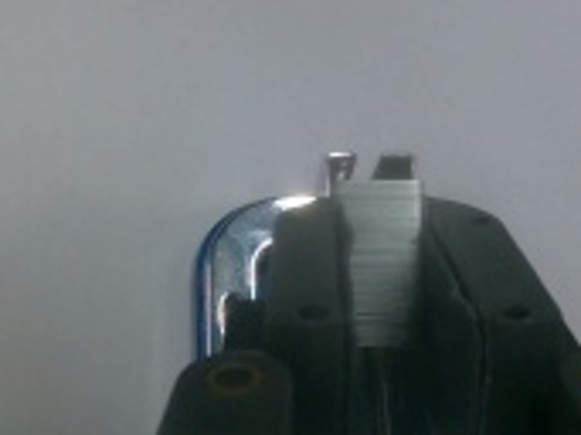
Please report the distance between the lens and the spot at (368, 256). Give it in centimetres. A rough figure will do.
Approximately 9 centimetres
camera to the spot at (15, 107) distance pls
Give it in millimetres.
Approximately 161 millimetres
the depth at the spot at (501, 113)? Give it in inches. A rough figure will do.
Approximately 7 inches
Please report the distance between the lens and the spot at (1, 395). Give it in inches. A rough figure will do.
Approximately 5 inches
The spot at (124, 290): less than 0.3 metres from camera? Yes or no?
Yes
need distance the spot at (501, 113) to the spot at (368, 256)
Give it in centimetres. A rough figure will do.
Approximately 9 centimetres
